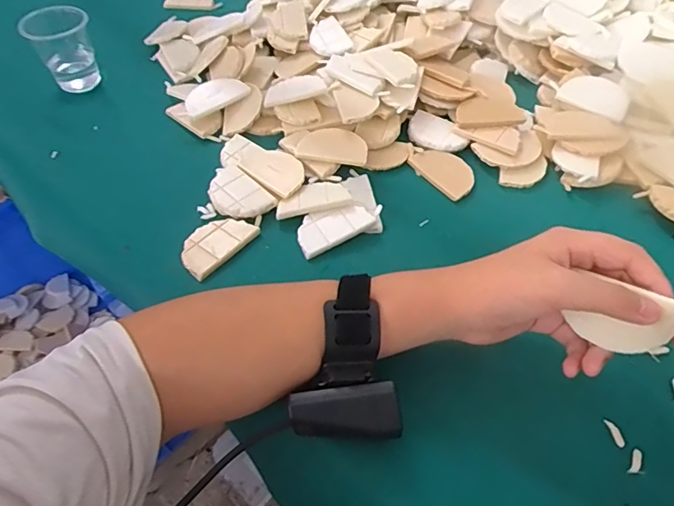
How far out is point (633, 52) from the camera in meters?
0.532

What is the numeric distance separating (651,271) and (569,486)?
0.148 m

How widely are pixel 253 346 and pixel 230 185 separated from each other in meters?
0.193

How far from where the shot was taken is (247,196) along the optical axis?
1.447 ft

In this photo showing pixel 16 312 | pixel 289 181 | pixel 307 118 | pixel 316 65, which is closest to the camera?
pixel 289 181

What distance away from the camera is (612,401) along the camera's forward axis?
0.337 meters

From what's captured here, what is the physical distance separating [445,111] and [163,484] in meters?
0.927

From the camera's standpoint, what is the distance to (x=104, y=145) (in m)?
0.524

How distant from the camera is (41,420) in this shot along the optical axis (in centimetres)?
25.9

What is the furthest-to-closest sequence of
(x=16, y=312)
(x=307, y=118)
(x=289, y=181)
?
(x=16, y=312) > (x=307, y=118) > (x=289, y=181)

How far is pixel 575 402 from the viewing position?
341 millimetres

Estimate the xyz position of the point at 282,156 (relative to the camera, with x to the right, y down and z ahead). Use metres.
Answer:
(-0.054, -0.095, 0.479)

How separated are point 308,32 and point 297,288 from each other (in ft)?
1.273

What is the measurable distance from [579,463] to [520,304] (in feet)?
0.405

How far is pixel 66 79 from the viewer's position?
562 millimetres

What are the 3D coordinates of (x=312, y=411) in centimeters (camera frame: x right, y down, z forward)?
(-1.5, 9.8, 30.1)

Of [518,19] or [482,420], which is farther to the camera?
[518,19]

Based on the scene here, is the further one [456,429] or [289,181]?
[289,181]

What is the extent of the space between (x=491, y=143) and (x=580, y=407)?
0.265 meters

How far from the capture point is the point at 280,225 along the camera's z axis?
43.2 centimetres

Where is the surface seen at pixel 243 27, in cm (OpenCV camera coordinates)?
(-11.4, -27.7, 59.8)

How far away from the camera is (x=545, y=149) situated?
0.490 metres

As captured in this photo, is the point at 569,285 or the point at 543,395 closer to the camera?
the point at 569,285
